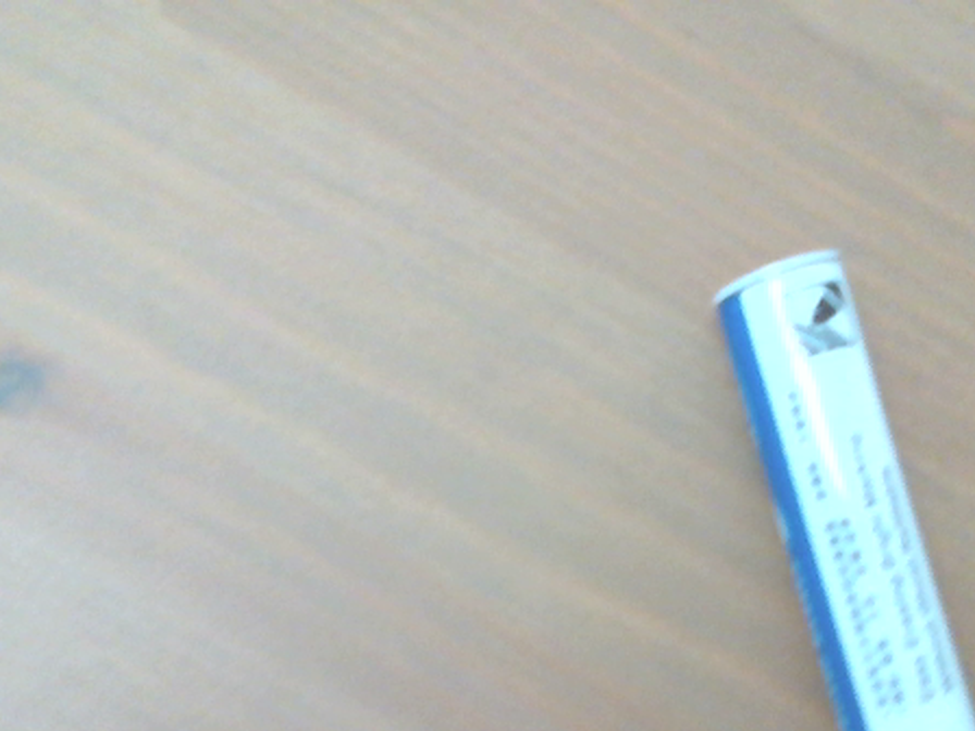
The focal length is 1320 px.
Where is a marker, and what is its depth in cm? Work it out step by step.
Position in the image: (880, 699)
Edge pixels: (826, 680), (951, 643)
Apparent span = √((951 - 826)² + (680 - 643)²) = 130 px
Real span ≈ 1.6 cm
Depth = focal length × real span / apparent span = 1320 × 1.6 / 130 = 16.2 cm
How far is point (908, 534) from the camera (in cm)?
17.3
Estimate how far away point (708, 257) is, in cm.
19.6
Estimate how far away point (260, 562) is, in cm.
18.8
